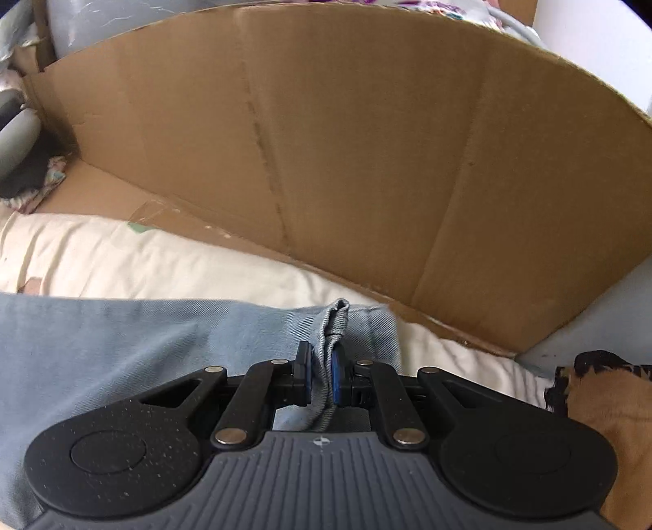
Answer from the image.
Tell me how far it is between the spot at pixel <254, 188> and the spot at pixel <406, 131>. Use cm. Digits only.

13

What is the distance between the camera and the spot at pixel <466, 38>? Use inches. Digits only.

3

